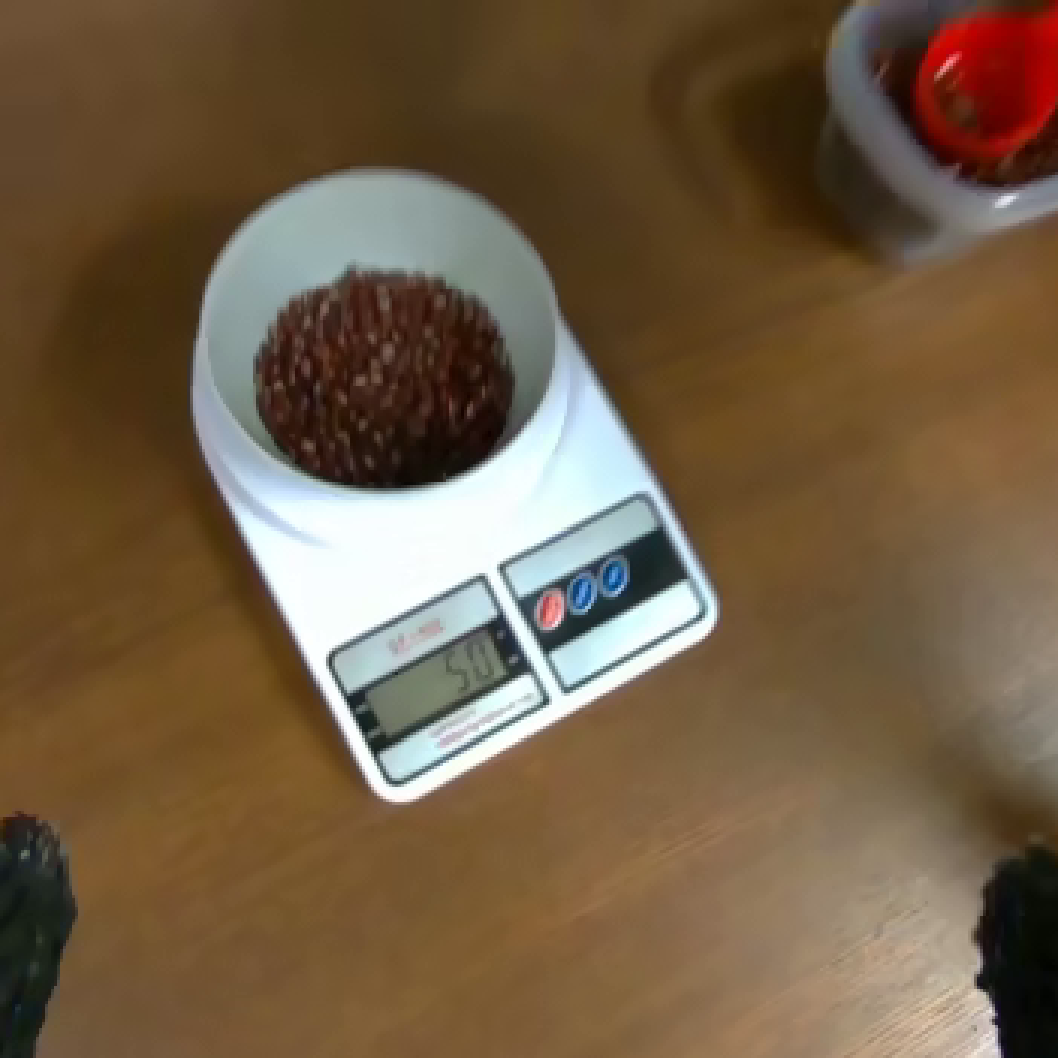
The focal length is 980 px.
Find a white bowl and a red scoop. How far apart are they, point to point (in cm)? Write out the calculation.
White bowl: at (393, 221), depth ≈ 35.7 cm
Red scoop: at (987, 91), depth ≈ 43.0 cm
Difference across the image ≈ 26.4 cm
Depth difference = 43.0 - 35.7 = 7.3 cm
Distance = √(difference across the image² + depth difference²) = √(26.4² + 7.3²) = 27.4 cm
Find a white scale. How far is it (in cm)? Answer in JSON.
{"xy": [471, 631], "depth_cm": 37.3}
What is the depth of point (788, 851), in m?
0.39
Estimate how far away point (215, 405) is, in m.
0.32
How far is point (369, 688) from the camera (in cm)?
36.1
